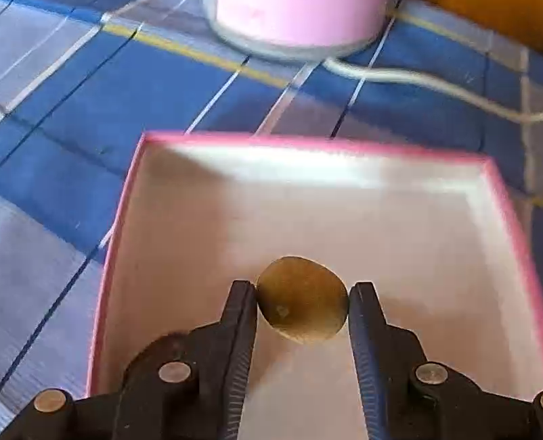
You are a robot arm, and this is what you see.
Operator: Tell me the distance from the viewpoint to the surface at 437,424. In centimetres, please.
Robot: around 6.2 cm
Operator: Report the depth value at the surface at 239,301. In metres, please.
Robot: around 0.107 m
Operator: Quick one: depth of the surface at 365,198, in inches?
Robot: around 8.3 in
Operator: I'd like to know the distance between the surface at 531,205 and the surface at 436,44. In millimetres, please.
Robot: around 163 mm
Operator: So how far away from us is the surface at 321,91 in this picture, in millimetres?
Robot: around 259 mm
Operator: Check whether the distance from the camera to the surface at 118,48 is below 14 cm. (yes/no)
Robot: no
